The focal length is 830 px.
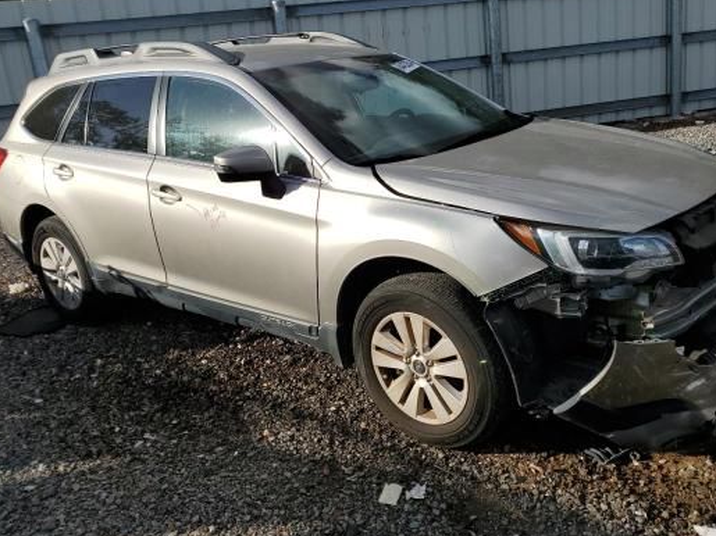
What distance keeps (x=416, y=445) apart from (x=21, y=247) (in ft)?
10.8

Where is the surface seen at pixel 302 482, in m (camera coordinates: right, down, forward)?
(-0.23, 0.90, 3.50)

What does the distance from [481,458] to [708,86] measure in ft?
31.2

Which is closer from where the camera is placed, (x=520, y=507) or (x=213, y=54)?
(x=520, y=507)

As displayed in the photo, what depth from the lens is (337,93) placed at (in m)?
4.24

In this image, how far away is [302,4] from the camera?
9.64 m

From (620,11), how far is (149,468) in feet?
30.2

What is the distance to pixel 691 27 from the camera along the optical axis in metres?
10.9

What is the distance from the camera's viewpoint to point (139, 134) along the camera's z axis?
464 centimetres

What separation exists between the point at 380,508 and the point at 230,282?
1467mm

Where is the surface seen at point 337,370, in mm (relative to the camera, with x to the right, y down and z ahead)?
(-112, 553, 4513)

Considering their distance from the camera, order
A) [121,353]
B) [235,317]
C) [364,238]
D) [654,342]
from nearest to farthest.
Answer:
[654,342], [364,238], [235,317], [121,353]

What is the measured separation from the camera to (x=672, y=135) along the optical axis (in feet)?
33.1

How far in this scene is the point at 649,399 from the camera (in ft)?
9.82

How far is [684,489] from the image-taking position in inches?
126

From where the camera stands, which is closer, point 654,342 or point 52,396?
point 654,342

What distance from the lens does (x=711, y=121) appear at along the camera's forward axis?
428 inches

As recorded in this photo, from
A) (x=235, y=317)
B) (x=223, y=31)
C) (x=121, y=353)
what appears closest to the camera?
(x=235, y=317)

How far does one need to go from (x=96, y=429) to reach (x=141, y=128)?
1654 millimetres

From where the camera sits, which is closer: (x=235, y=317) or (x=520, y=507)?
(x=520, y=507)

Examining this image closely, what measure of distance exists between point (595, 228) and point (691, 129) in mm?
8195

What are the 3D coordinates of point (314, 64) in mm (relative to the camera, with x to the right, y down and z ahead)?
(-230, -1090, 4435)

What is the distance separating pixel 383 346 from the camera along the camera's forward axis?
11.8 ft
